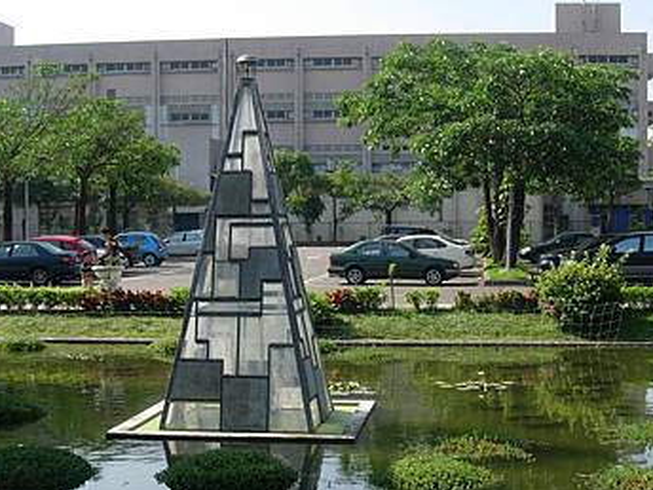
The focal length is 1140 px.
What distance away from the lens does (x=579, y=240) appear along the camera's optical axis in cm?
4004

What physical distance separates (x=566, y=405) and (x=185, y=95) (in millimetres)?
64302

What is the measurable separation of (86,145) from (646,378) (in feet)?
120

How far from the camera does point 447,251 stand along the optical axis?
3827 centimetres

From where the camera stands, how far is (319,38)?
78099mm

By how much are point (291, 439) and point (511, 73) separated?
947 inches

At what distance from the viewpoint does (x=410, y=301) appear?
2668 cm

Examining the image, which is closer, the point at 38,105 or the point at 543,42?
the point at 38,105

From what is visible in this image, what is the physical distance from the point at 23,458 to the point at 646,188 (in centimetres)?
5741

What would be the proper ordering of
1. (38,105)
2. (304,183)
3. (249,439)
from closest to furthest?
(249,439) → (38,105) → (304,183)

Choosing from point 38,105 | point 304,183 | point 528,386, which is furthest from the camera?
point 304,183

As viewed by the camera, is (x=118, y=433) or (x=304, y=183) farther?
(x=304, y=183)

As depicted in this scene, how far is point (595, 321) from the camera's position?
958 inches

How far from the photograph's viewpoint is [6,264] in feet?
114

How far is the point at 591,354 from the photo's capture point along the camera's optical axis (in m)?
22.6

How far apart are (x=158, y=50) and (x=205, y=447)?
222 feet

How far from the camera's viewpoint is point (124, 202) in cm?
6616

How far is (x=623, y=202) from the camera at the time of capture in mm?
62934

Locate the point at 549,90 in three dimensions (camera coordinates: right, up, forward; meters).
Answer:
(6.93, 4.80, 35.57)

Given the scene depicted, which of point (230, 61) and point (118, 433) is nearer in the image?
point (118, 433)

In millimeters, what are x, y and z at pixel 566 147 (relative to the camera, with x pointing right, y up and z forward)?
(7230, 2939, 34403)

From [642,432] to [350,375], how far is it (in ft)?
22.2

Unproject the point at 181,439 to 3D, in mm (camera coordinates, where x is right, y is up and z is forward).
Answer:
(-1740, -2332, 13597)
